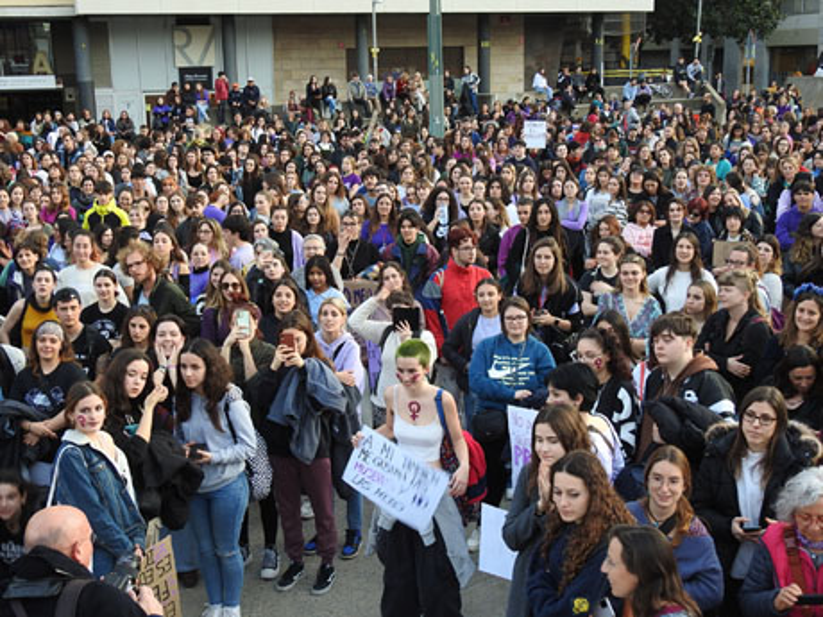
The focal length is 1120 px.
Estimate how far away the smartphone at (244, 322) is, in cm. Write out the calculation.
Edges: (242, 309), (243, 335)
Real size parallel to the image plane ≈ 14.9 cm
Size in the image = √((243 − 242)² + (335 − 309)²) = 26 px
Distance from the camera = focal length × real size / size in the image = 1120 × 14.9 / 26 = 641.8 cm
